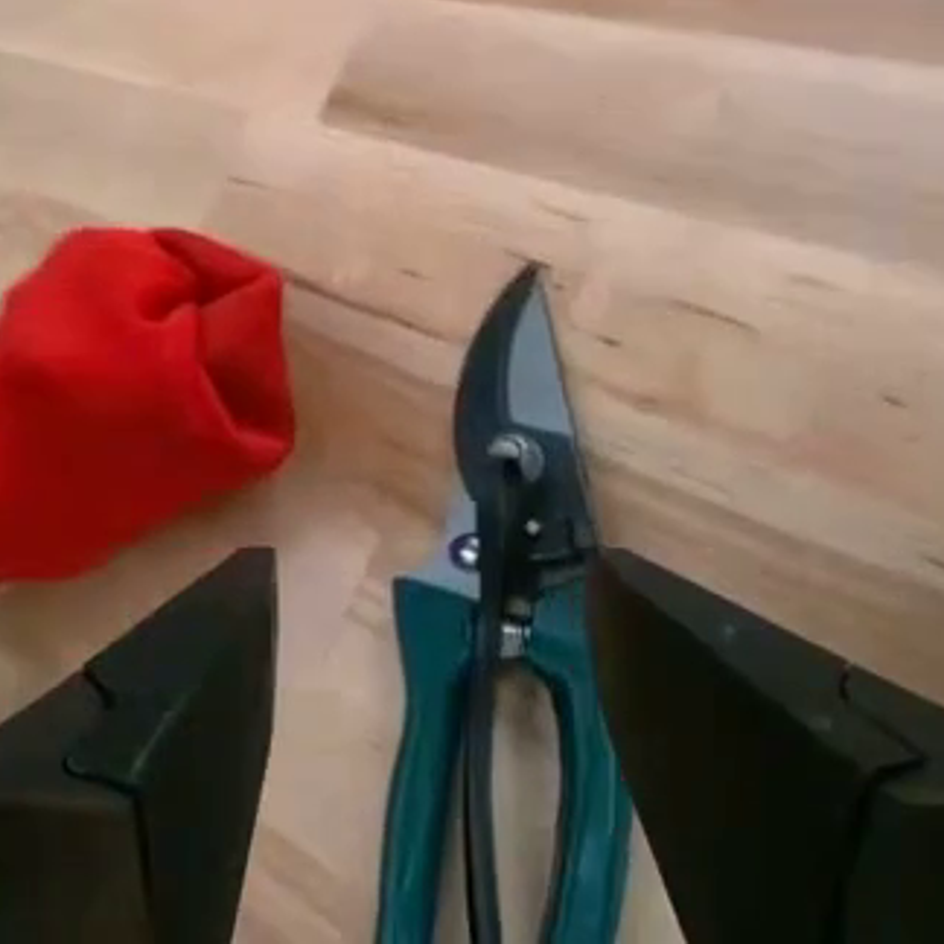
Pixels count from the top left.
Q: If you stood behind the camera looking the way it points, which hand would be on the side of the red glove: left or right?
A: left
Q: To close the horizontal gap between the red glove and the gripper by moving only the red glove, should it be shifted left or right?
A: right
